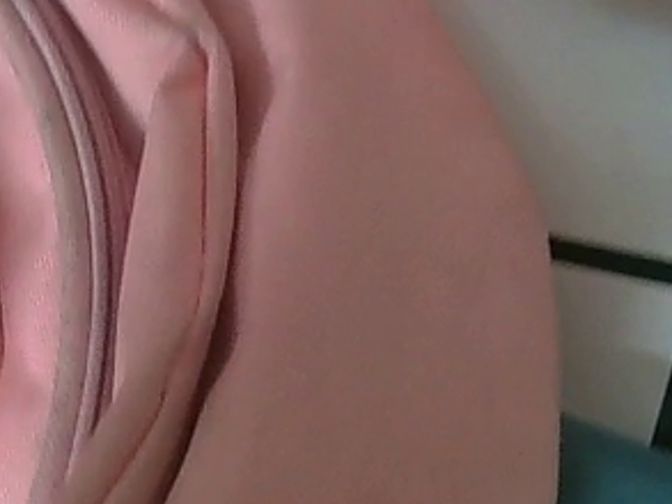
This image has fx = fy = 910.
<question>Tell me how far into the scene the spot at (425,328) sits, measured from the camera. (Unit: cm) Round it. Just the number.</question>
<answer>12</answer>
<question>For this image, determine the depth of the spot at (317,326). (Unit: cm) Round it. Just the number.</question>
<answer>11</answer>
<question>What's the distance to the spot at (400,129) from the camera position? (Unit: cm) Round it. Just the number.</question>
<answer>12</answer>
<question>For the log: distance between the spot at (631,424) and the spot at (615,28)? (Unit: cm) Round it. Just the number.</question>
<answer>6</answer>
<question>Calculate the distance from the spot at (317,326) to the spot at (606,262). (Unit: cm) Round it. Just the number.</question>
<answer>5</answer>
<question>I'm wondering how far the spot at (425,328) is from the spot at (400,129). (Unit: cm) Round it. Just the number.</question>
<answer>3</answer>
